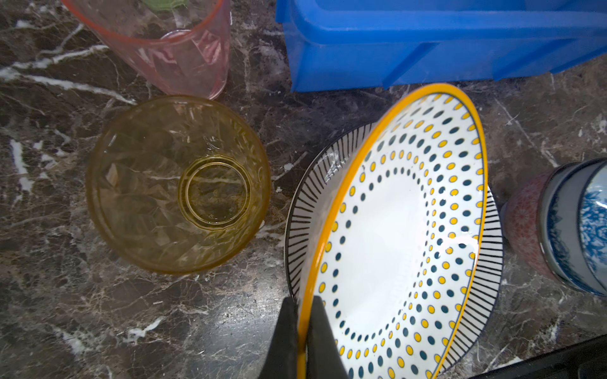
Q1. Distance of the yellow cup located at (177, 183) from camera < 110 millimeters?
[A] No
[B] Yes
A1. [A] No

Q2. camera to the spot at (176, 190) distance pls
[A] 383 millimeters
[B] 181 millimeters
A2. [B] 181 millimeters

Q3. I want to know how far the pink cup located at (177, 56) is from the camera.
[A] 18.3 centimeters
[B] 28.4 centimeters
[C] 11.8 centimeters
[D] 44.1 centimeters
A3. [C] 11.8 centimeters

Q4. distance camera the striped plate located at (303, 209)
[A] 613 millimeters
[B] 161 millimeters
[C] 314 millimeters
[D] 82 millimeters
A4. [B] 161 millimeters

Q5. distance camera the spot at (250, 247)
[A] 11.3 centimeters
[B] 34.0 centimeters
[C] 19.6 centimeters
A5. [C] 19.6 centimeters

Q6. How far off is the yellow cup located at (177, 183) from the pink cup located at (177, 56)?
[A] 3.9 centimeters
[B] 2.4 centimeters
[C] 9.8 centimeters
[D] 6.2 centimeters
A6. [C] 9.8 centimeters

